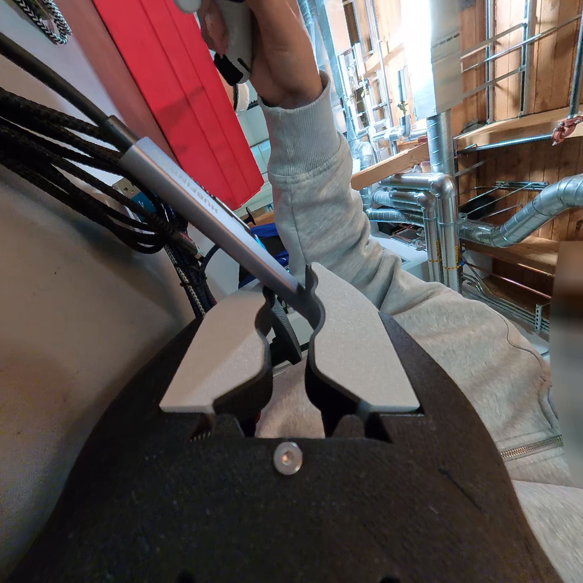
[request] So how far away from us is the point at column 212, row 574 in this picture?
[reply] 0.037 m
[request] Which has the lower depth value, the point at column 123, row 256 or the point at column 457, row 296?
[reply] The point at column 123, row 256
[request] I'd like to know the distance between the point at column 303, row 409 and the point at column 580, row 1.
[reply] 3.307 m
